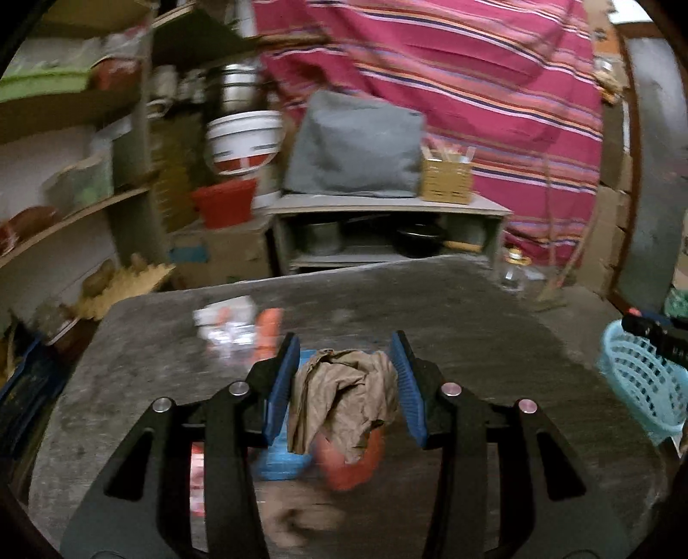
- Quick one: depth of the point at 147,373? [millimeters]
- 254 mm
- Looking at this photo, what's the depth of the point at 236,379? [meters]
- 0.263 m
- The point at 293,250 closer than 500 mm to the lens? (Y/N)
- N
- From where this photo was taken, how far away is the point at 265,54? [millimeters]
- 859 mm
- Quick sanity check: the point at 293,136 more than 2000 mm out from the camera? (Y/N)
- N
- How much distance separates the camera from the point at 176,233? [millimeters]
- 702 mm
